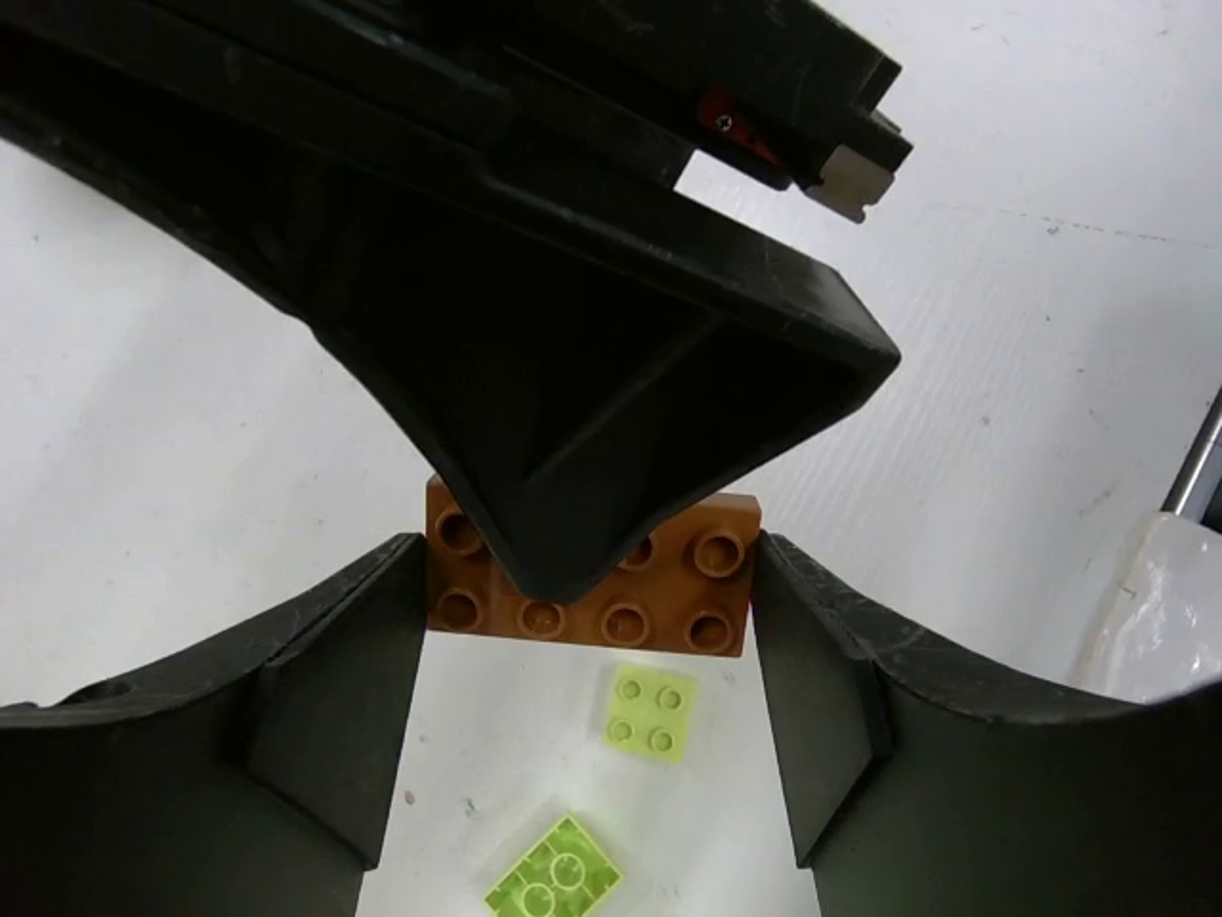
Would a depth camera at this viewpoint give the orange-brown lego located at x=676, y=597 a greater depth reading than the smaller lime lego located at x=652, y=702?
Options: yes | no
no
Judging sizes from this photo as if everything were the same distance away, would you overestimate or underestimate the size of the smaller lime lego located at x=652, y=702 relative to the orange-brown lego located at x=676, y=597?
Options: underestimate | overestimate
underestimate
